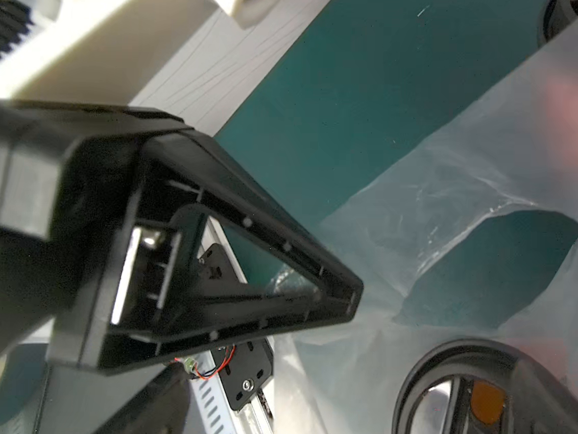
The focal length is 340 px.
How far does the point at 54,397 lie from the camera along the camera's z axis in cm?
65.5

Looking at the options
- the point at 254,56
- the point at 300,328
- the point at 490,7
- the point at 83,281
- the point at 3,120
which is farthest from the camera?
the point at 254,56

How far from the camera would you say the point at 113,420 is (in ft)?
0.285

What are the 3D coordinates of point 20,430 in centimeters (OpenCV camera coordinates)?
(-44.1, 32.9, 68.1)

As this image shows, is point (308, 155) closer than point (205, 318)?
No

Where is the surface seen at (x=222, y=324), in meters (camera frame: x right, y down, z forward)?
(-0.021, 0.034, 0.126)

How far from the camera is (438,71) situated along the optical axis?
39.5cm

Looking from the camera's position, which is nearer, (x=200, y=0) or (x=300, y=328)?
(x=200, y=0)

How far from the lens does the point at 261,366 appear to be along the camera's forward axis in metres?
0.426

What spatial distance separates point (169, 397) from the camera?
0.101 metres

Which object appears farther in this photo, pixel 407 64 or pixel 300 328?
pixel 407 64

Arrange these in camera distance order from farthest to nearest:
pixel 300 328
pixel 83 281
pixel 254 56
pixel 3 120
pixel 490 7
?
1. pixel 254 56
2. pixel 490 7
3. pixel 300 328
4. pixel 83 281
5. pixel 3 120

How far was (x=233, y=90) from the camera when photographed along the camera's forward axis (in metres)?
0.601

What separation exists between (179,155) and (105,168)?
0.85 inches

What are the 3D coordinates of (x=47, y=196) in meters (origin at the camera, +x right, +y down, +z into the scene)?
(-0.049, -0.004, 0.079)

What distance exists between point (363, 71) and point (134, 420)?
1.521 ft

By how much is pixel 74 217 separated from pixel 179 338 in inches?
2.10

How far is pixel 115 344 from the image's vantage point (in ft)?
0.379

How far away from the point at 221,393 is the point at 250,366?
0.052m

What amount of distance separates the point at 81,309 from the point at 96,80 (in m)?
0.062

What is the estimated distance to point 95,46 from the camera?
0.100 meters

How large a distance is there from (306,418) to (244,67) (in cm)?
48.9

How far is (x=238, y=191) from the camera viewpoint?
0.112 meters
